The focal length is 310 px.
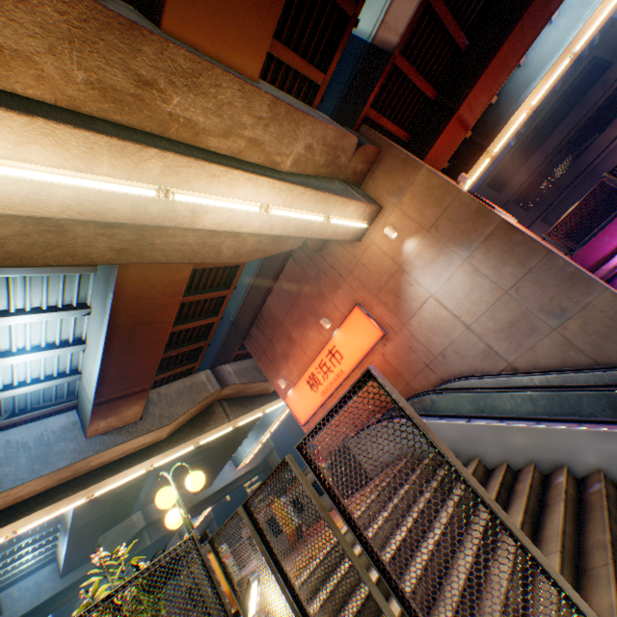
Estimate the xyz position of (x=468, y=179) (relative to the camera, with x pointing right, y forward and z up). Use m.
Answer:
(5.80, 11.21, 4.68)

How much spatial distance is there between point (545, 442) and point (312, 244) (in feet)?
32.1

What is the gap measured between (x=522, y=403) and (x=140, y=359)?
11689mm

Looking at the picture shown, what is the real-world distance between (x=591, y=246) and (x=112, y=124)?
14336mm

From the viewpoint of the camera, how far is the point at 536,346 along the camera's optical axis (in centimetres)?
866

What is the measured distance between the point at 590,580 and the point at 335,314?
34.2ft

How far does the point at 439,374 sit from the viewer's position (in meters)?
10.5

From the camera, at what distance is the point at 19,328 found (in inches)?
365

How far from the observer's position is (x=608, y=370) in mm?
7379

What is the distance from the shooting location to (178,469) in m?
28.6

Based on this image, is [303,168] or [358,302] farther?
[358,302]

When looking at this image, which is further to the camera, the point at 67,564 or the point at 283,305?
the point at 67,564

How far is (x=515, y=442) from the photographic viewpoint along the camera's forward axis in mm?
5406

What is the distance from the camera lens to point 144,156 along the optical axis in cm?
513

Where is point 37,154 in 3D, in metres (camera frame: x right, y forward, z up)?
(-3.77, 4.29, 2.14)

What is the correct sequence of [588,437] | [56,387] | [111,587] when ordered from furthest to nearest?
[111,587] → [56,387] → [588,437]

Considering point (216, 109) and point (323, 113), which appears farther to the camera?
point (323, 113)

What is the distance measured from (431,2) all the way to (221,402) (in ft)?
64.8

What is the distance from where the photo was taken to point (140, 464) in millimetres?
14172

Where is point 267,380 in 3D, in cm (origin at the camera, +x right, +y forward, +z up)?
(-257, 1938, -451)

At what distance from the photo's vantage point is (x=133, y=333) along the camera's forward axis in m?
10.0

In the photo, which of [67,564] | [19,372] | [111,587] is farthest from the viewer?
[111,587]

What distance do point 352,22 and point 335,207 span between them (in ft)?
16.7
